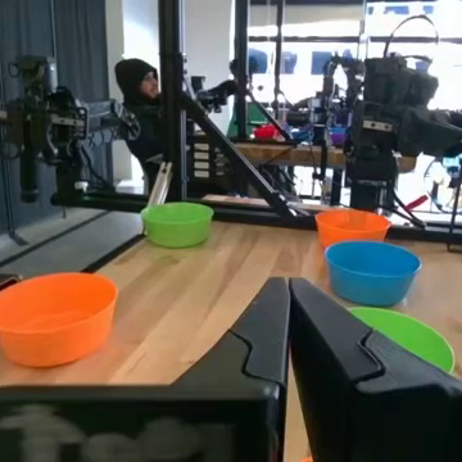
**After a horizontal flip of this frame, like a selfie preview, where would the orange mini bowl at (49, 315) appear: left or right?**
right

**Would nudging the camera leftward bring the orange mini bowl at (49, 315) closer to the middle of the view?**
yes

